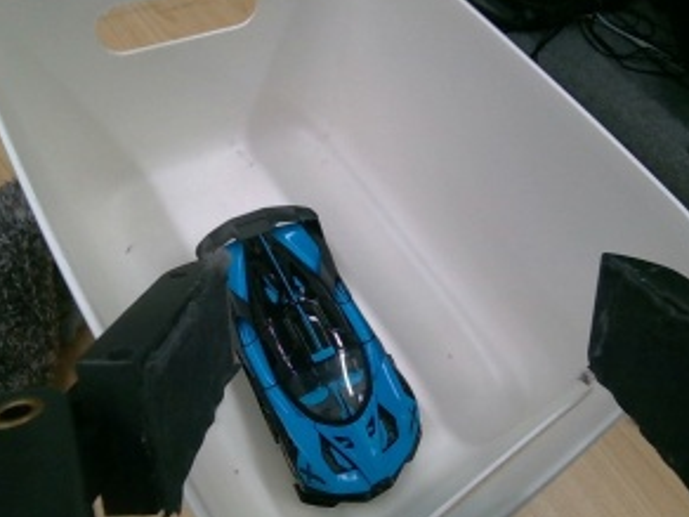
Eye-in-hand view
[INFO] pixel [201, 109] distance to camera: 12 inches
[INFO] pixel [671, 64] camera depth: 67 inches
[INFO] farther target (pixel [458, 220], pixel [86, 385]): Pixel [458, 220]
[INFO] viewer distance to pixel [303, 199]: 13 inches
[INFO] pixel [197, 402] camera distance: 3 inches
